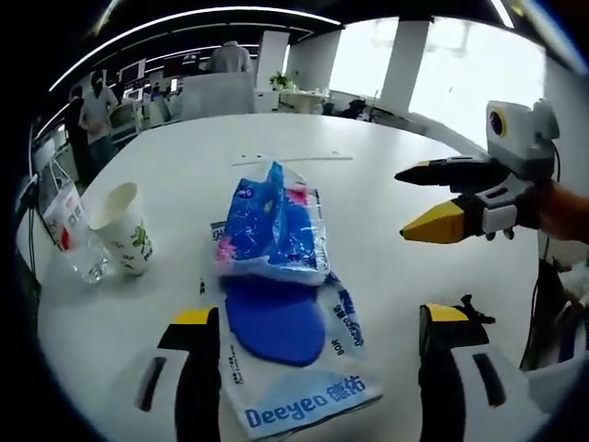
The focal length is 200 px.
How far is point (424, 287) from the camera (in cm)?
20.1
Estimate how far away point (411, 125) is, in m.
1.934
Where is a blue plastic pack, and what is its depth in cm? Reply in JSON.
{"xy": [272, 238], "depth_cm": 15.5}
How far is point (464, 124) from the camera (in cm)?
155.5
